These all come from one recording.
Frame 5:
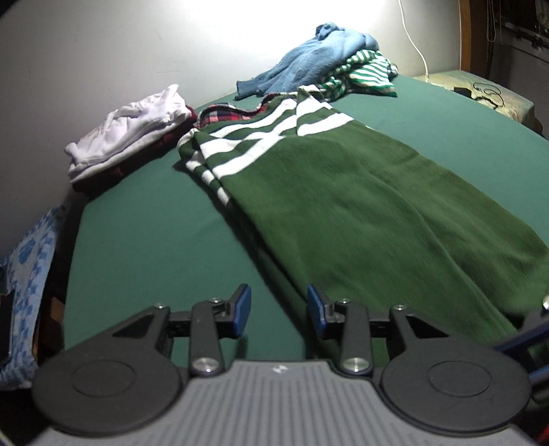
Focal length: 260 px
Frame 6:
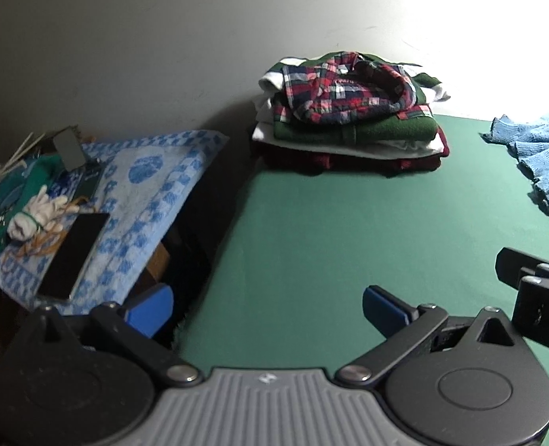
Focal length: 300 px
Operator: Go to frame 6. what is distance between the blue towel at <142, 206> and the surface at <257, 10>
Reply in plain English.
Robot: Straight-line distance, the blue towel at <142, 206> to the surface at <257, 10>: 40.5 cm.
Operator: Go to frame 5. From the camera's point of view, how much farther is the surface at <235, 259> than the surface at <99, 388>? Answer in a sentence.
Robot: The front-to-back separation from the surface at <99, 388> back to the surface at <235, 259> is 17.9 cm.
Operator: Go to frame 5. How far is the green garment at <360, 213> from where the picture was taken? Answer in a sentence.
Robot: The distance between the lens and the green garment at <360, 213> is 20.0 cm.
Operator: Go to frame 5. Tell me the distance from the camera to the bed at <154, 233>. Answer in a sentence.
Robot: By my estimate, the bed at <154, 233> is 26.7 cm from the camera.
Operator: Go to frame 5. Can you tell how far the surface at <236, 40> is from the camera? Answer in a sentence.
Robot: The distance from the camera to the surface at <236, 40> is 51.8 cm.
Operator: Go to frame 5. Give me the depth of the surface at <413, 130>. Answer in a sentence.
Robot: The camera depth at the surface at <413, 130> is 30.9 cm.
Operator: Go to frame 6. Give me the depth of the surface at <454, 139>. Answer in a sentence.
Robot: Measured from the camera, the surface at <454, 139> is 41.8 cm away.
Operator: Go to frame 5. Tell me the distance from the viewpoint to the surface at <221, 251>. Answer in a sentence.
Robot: The surface at <221, 251> has a depth from the camera of 22.7 cm.
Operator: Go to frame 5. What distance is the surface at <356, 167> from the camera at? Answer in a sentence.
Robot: The distance between the camera and the surface at <356, 167> comes out to 23.9 cm.
